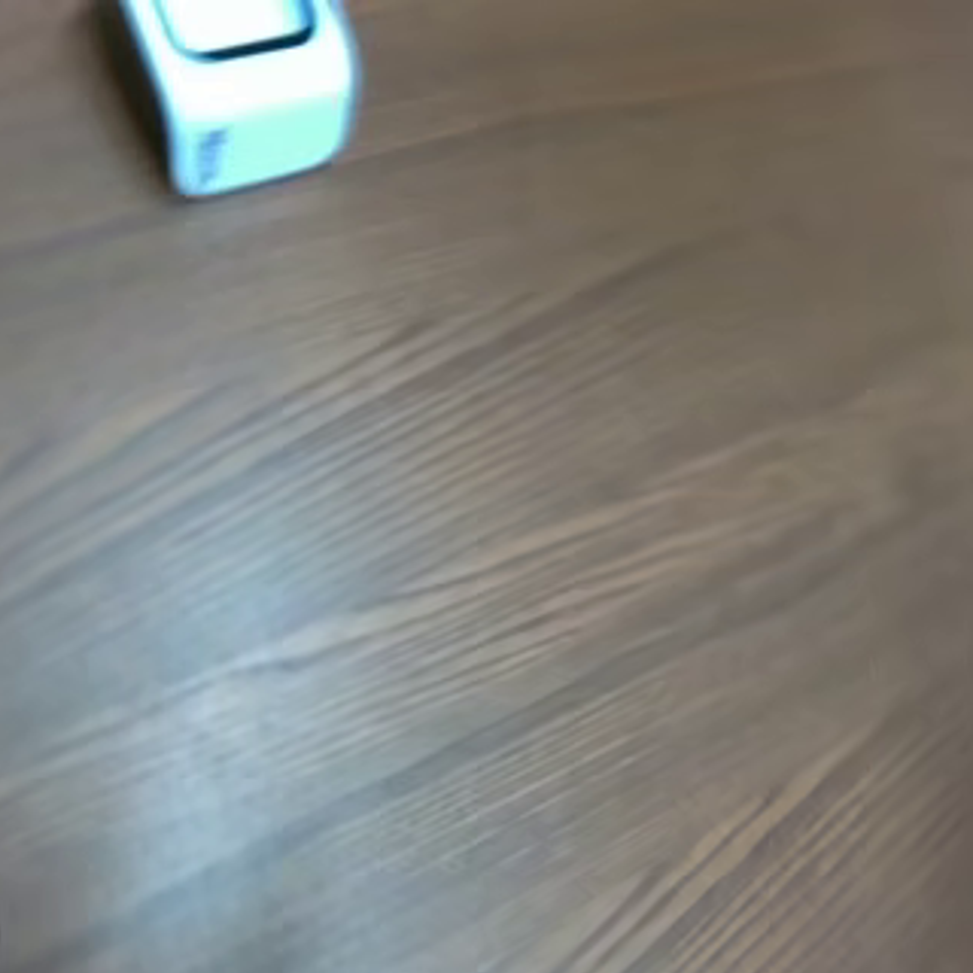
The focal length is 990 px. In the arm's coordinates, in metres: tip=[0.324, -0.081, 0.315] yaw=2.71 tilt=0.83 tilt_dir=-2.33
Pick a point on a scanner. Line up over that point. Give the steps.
Scanner: pixel (235, 86)
Spot straight below the gripper: (202, 880)
Gap right in the picture: about -0.022 m, after correcting for the viewing angle (in raw pixels, the point is right of the landing spot)
Gap up in the picture: about 0.327 m
Picture right, in the arm's axes = (cos(yaw), sin(yaw)) = (cos(2.71), sin(2.71)) = (-0.908, 0.418)
Picture up, in the arm's axes = (-sin(yaw), cos(yaw)) = (-0.418, -0.908)
Move = gap right * picture right + gap up * picture up = -0.022 * (-0.908, 0.418) + 0.327 * (-0.418, -0.908) = (-0.117, -0.306) m
Goal = tip + move = (0.324, -0.081) + (-0.117, -0.306) = (0.207, -0.387) m
Distance to move = sqrt((-0.117)^2 + (-0.306)^2) = 0.328 m
Lined up already (within 0.02 m)? 0.328 >= 0.02, so no
